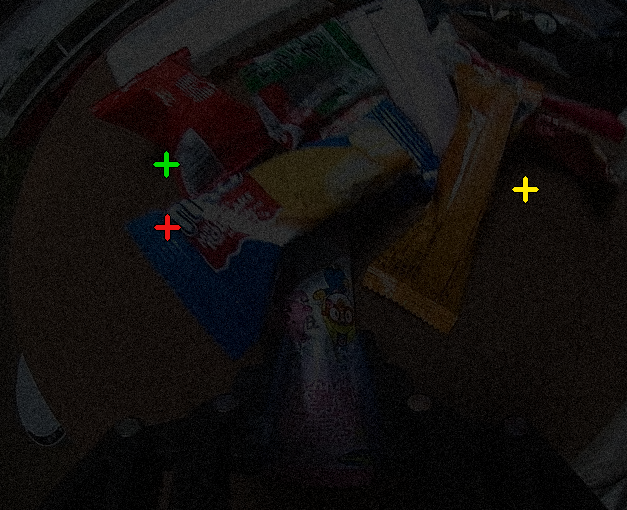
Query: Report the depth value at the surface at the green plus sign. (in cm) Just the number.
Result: 19.9
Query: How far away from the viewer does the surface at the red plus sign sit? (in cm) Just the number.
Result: 10.1
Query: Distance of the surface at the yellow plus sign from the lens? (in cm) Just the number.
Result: 13.3
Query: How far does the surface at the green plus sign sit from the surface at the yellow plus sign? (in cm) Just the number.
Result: 21.7
